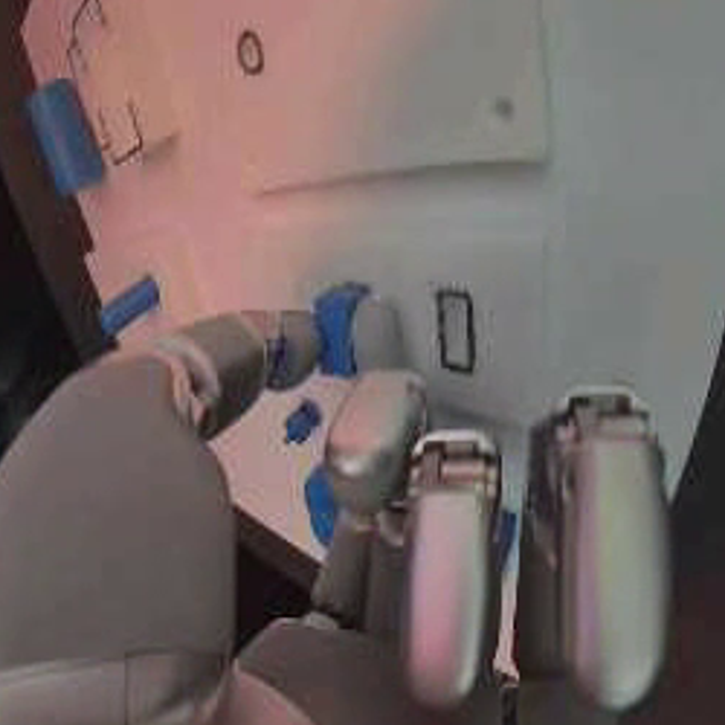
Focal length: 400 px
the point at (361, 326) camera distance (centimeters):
12.9
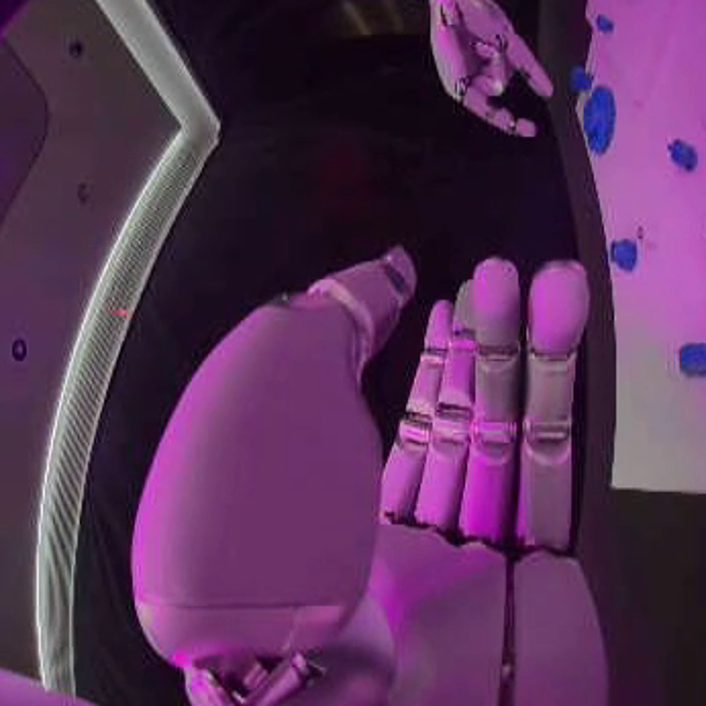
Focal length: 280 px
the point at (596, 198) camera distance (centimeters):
23.8
